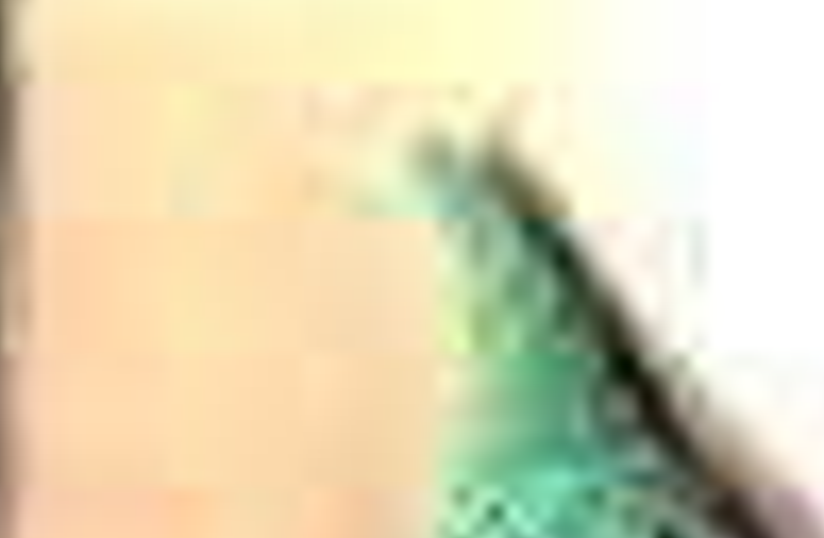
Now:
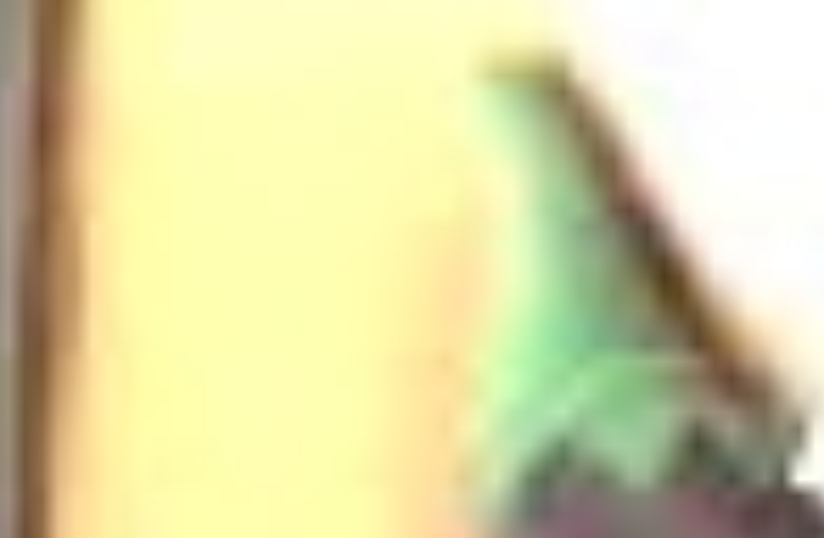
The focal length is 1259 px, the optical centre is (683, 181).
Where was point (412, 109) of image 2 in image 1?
[367, 228]
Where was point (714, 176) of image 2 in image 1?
[681, 267]
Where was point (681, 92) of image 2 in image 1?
[641, 178]
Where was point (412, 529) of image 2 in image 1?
out of view
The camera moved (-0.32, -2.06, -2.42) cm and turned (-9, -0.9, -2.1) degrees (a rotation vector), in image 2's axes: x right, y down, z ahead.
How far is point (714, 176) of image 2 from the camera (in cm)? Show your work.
In image 1: (681, 267)
Lens distortion: small
With the camera's turn undone = (681, 267) rotated by (9, 0.9, 2.1) degrees = (701, 69)
Disparity in y = 69 - 176 = -107 px
Pixels from centre = 69 - 181 = -112 px
Depth = (focal length * move down - pixels from centre * move ahead) / disparity = (1259 * (-2.06) - (-112) * (-2.42)) / (-107) = (-2593.54 - 271.04) / (-107) = -2864.58 / (-107) = 26.8 cm
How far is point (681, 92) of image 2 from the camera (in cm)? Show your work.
In image 1: (641, 178)
Lens distortion: small
With the camera's turn undone = (641, 178) rotated by (9, 0.9, 2.1) degrees = (664, -23)
Disparity in y = -23 - 92 = -115 px
Pixels from centre = -23 - 181 = -204 px
Depth = (focal length * move down - pixels from centre * move ahead) / disparity = (1259 * (-2.06) - (-204) * (-2.42)) / (-115) = (-2593.54 - 493.68) / (-115) = -3087.22 / (-115) = 26.8 cm
